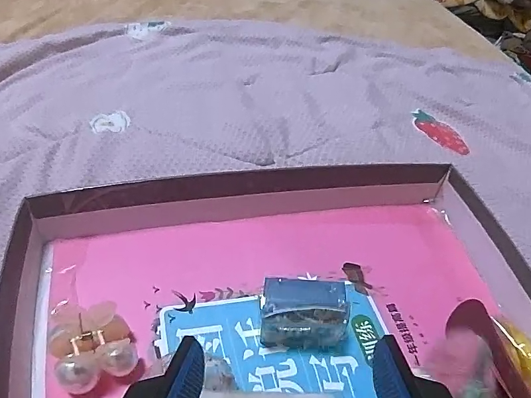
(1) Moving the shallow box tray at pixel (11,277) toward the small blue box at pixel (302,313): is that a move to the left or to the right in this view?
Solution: right
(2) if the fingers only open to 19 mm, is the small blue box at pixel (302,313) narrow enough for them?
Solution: no
